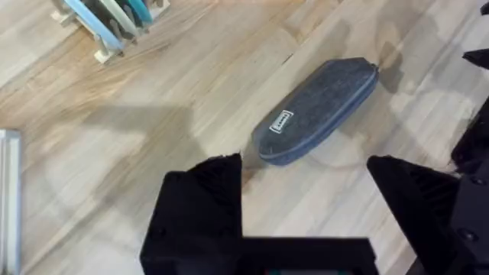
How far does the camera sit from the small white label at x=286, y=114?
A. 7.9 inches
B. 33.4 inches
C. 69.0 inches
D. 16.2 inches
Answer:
D
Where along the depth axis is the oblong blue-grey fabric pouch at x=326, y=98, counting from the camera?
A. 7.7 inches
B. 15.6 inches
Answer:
B
